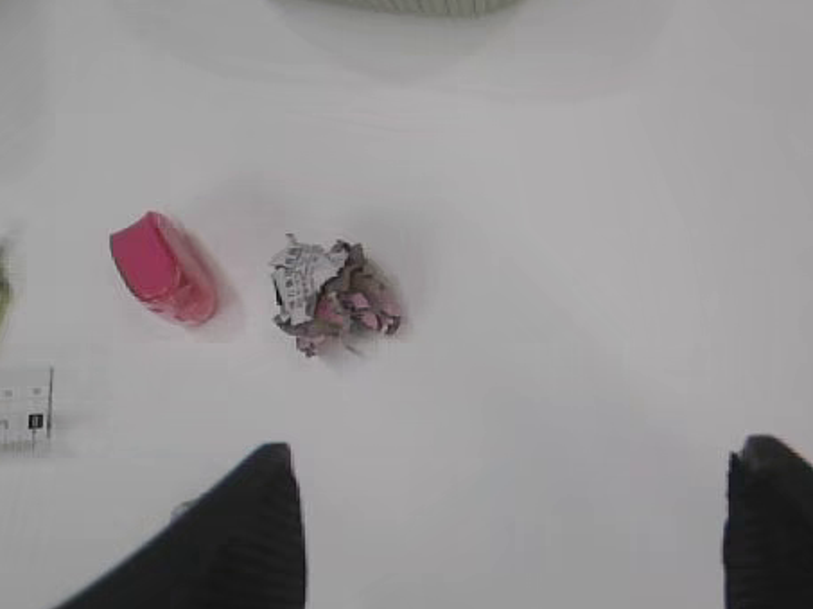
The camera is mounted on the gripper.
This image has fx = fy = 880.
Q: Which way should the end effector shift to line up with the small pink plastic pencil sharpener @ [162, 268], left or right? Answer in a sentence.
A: Compared with the jaws, the small pink plastic pencil sharpener @ [162, 268] is off to the left.
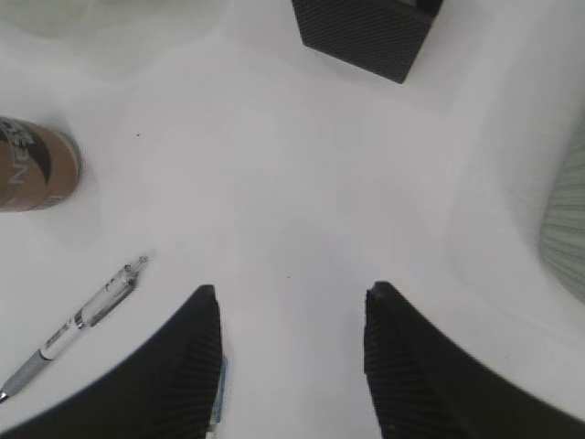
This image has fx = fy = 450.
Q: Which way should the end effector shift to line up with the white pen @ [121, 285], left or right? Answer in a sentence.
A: Compared with the jaws, the white pen @ [121, 285] is off to the left.
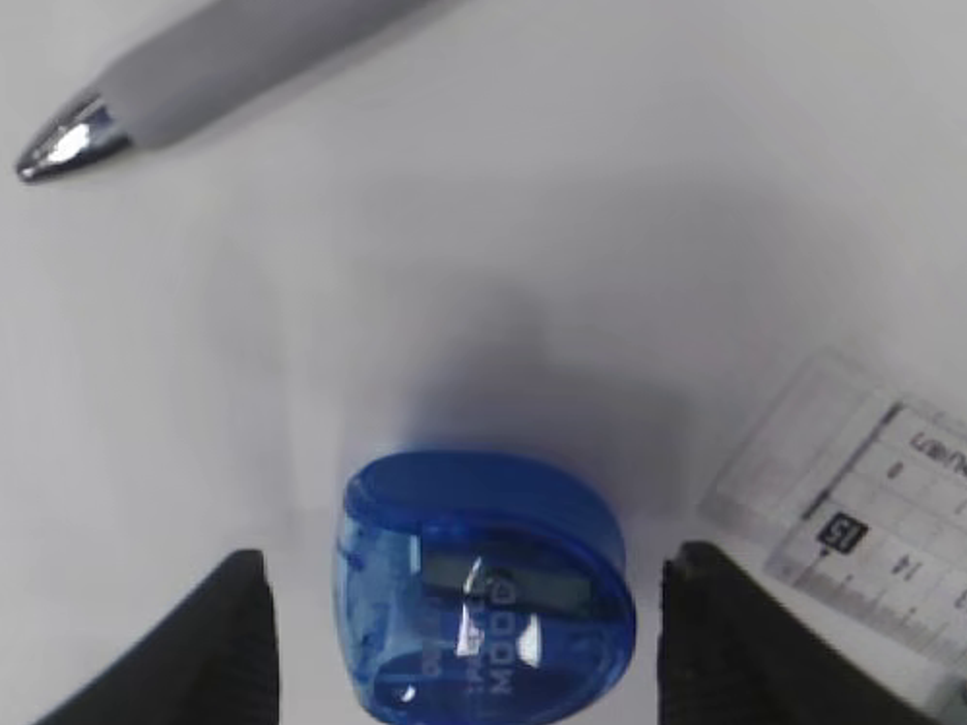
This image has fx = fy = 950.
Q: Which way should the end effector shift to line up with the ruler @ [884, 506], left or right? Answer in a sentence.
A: Compared with the jaws, the ruler @ [884, 506] is off to the right.
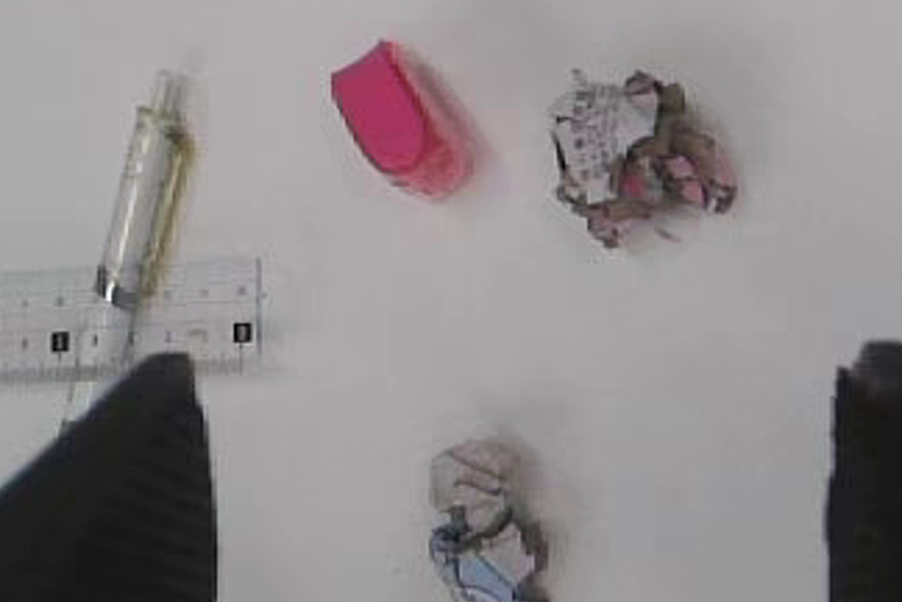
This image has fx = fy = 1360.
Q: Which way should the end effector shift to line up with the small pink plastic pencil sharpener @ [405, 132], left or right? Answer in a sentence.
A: Compared with the jaws, the small pink plastic pencil sharpener @ [405, 132] is off to the left.
